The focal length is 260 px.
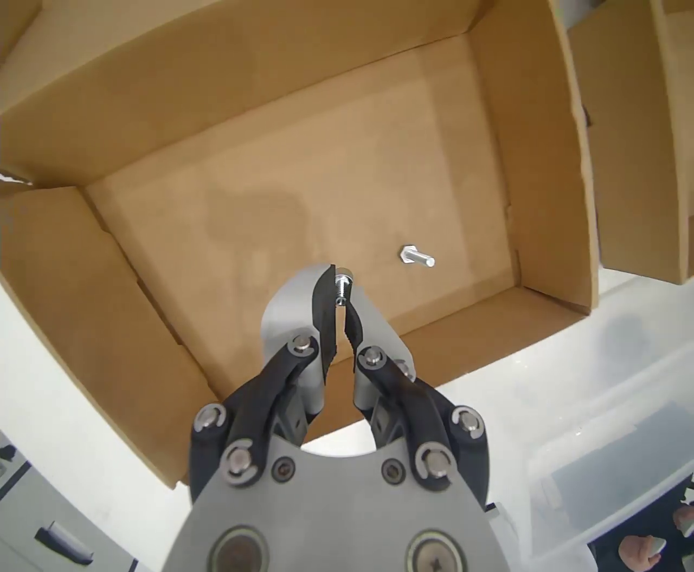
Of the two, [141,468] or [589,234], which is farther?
[141,468]

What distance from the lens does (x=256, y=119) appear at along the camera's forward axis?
6.68 inches

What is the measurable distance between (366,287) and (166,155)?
171 mm

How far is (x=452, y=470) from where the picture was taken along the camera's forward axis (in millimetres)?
57

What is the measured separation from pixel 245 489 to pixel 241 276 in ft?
0.529

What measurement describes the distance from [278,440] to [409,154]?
19.7 cm

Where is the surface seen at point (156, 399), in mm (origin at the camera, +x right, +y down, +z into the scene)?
(-124, 75, 171)

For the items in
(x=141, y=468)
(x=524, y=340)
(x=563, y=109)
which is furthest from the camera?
(x=141, y=468)

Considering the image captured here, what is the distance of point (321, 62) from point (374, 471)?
0.206 m

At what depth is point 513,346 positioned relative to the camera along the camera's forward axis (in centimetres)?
17.6

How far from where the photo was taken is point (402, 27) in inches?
5.83

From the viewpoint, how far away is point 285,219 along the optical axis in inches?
7.48

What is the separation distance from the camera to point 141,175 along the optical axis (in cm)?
17.0

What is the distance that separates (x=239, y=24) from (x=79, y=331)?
185 mm

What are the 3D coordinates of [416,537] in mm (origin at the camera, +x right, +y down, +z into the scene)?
(15, 49, 48)

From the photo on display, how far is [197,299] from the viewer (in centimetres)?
19.7

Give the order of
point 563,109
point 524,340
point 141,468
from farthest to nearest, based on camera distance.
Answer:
point 141,468 > point 524,340 > point 563,109

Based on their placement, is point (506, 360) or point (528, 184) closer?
point (528, 184)

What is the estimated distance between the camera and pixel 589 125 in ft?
0.634

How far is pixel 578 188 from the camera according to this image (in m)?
0.147

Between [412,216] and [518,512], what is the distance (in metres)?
0.470

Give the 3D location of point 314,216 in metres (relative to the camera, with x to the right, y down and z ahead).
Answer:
(-0.017, -0.054, 0.192)
